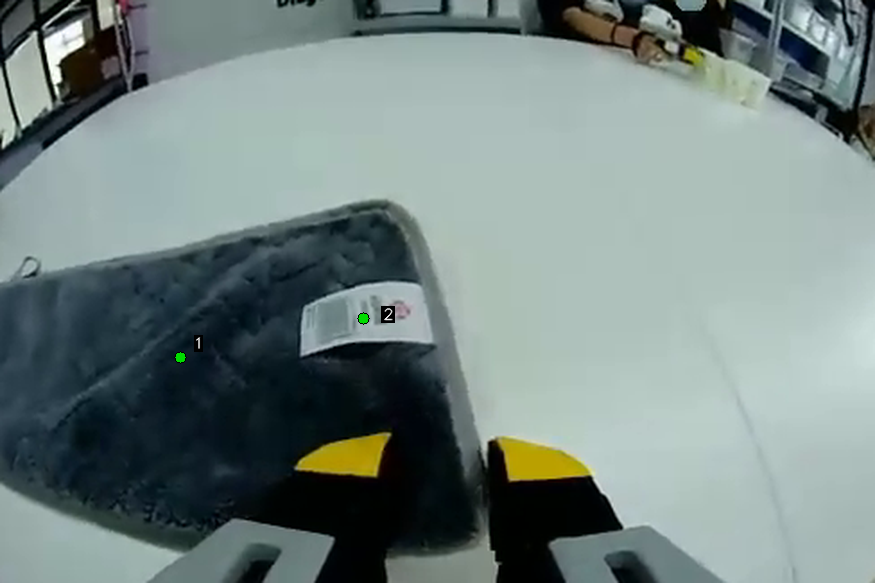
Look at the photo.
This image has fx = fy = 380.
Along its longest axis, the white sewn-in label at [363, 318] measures 5.0 cm.
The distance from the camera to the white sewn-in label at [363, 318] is 14.0 cm.
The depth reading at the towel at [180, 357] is 12.7 cm.
